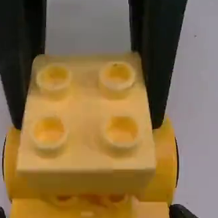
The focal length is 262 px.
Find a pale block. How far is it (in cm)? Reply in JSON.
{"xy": [86, 120], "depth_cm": 6.7}
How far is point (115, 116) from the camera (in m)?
0.066
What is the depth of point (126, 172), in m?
0.062
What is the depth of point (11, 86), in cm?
7.2
